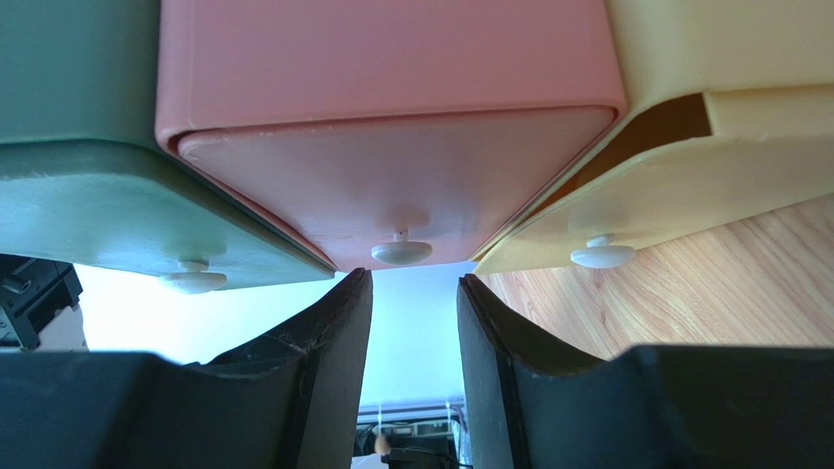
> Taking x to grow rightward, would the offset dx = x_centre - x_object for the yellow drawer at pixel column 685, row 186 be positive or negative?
Negative.
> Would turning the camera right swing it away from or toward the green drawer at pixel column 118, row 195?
Away from.
